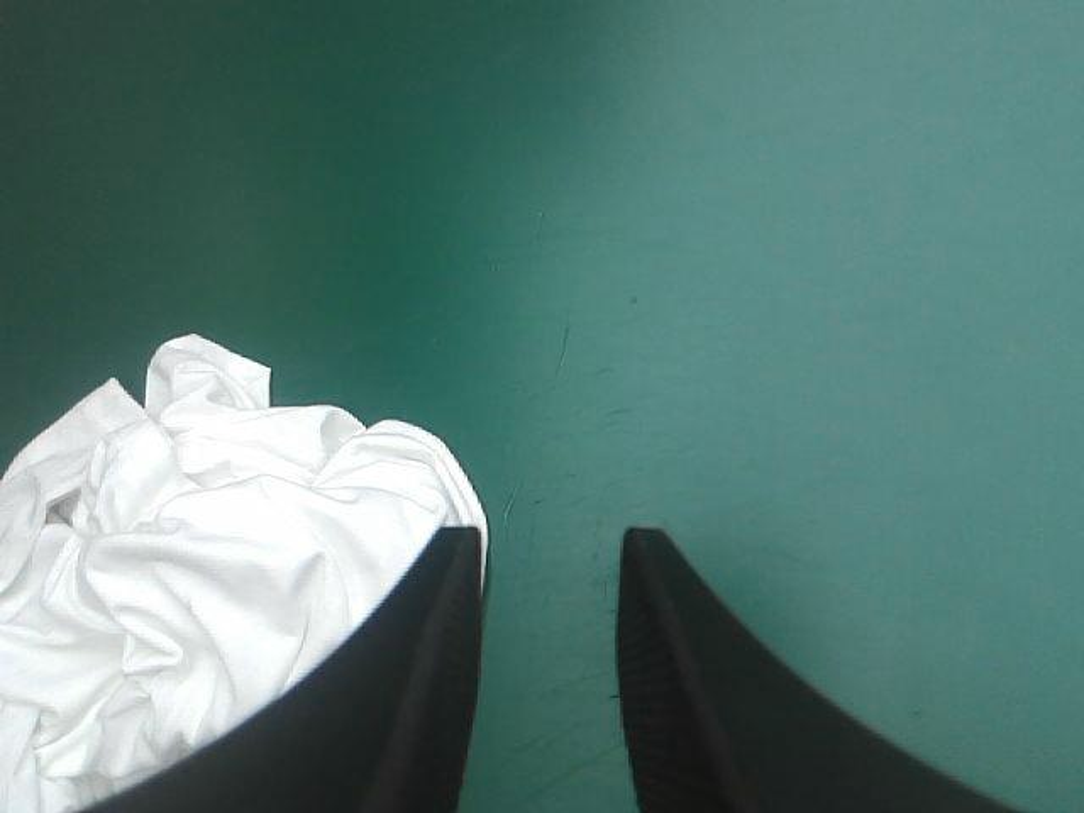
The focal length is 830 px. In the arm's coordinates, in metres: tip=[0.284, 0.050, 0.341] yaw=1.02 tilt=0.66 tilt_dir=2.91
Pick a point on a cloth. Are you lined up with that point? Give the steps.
Cloth: at (200, 537)
Going straight down, the gripper lands at: (680, 591)
Gap right in the image ≈ -0.226 m
Gap up in the image ≈ 0.022 m
Image right, in the arm's axes = (cos(yaw), sin(yaw)) = (cos(1.02), sin(1.02)) = (0.523, 0.852)
Image up, in the arm's axes = (-sin(yaw), cos(yaw)) = (-0.852, 0.523)
Move = gap right · image right + gap up · image up = -0.226 · (0.523, 0.852) + 0.022 · (-0.852, 0.523) = (-0.137, -0.181) m
Target = tip + move = (0.284, 0.050) + (-0.137, -0.181) = (0.147, -0.131) m
Length of the move = √((-0.137)² + (-0.181)²) = 0.227 m
Lined up (within 0.02 m)? 0.227 ≥ 0.02, so no
